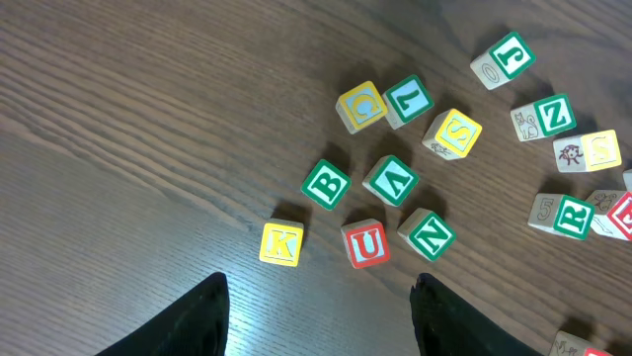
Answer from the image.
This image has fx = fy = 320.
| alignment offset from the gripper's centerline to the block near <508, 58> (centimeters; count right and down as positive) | [15.2, -4.6] |
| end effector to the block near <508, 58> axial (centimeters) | 20.1 |
